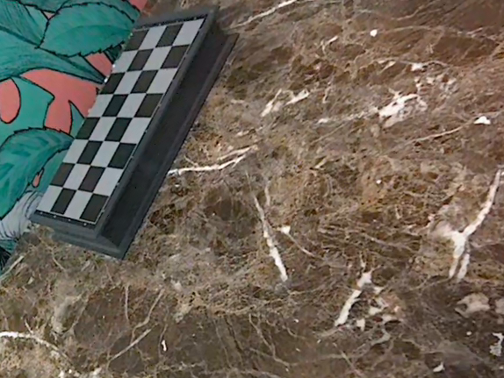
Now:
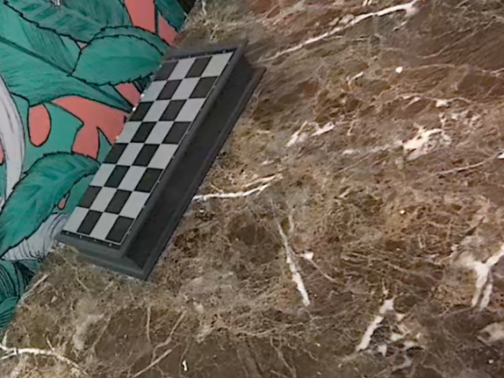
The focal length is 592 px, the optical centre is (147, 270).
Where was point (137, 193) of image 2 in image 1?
[111, 169]
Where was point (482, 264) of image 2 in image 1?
[459, 234]
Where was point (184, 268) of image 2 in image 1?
[161, 246]
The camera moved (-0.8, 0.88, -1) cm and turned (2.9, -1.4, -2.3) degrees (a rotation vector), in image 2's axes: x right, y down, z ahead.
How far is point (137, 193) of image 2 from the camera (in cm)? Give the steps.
Match in image 1: (111, 169)
Lens distortion: small, but non-square pixels can throw off triangulation
Depth by eye ~ 58.0 cm
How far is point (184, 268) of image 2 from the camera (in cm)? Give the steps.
Match in image 1: (161, 246)
Lens distortion: small
With the camera's turn undone = (161, 246) rotated by (-2.9, 1.4, 2.3) degrees = (176, 277)
Disparity in y = 277 - 268 = 9 px, too small to triangulate
Depth by eye ~ 53.7 cm
